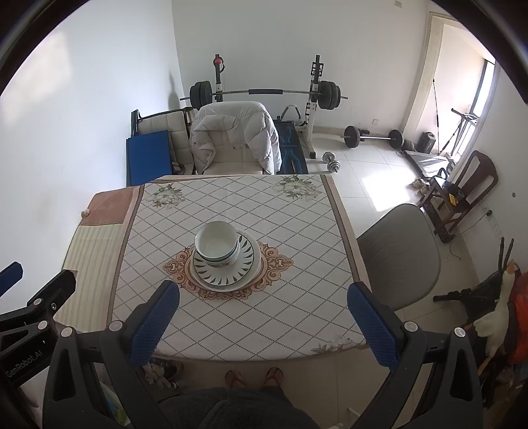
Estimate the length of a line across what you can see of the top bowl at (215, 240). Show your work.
Actual span ≈ 11.6 cm
Opposite edges: (194, 241), (237, 241)
Span in pixels = 237 - 194 = 43 px
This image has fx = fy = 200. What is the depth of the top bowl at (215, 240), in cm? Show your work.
Distance = focal length × actual span / span in pixels = 200 × 11.6 / 43 = 54.0 cm
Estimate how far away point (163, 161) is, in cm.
118.4
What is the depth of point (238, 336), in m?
0.483
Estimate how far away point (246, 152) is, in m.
1.316
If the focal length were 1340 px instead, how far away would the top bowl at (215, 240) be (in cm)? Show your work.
Distance = focal length × actual span / span in pixels = 1340 × 11.6 / 43 = 361.5 cm
